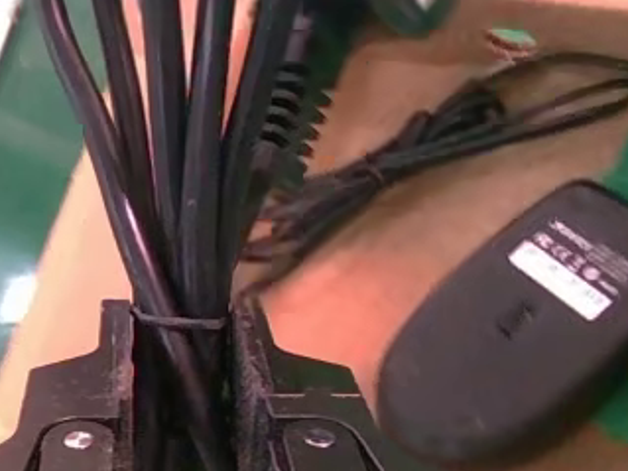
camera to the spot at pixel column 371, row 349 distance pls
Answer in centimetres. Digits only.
32.4

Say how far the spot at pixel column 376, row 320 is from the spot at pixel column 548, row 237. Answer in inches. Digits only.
2.7

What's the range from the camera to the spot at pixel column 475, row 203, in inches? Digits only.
12.6

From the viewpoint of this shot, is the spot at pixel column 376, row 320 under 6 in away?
no

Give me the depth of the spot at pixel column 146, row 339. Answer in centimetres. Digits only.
14.7

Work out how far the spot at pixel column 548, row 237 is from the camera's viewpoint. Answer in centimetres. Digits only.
28.5

